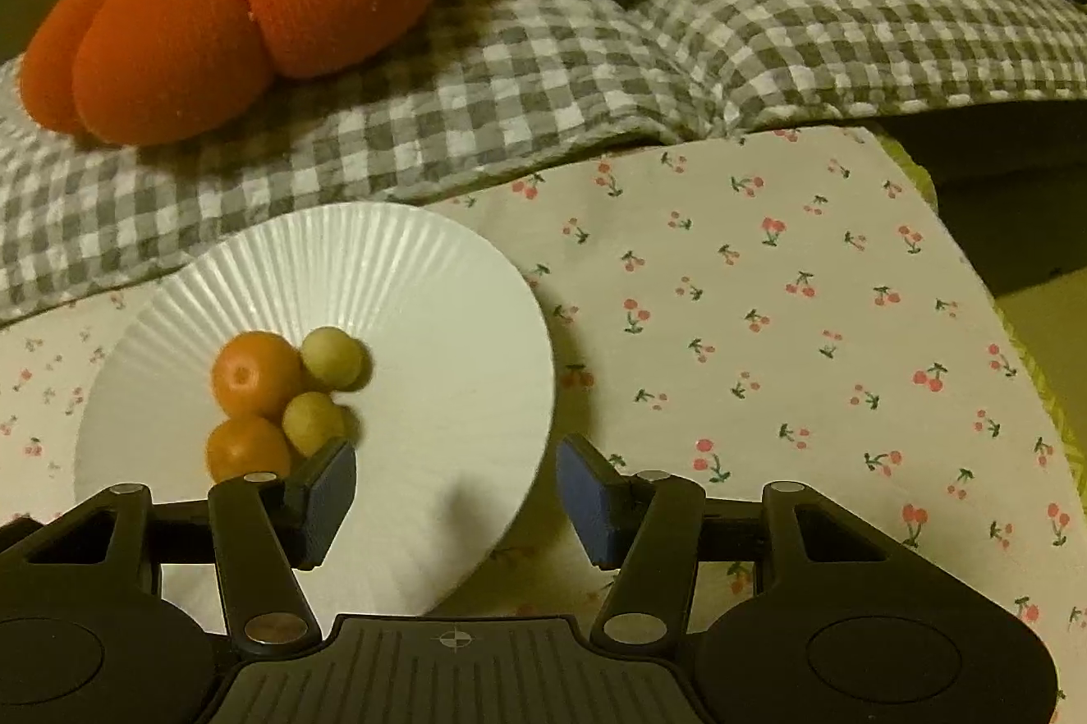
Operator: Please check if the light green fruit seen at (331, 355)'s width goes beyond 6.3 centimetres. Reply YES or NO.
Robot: NO
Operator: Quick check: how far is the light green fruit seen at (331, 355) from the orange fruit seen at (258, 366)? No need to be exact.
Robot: approximately 3 centimetres
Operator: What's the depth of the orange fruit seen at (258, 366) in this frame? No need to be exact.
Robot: approximately 25 centimetres
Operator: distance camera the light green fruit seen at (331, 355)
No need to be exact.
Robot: approximately 26 centimetres
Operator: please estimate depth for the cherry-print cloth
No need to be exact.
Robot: approximately 26 centimetres
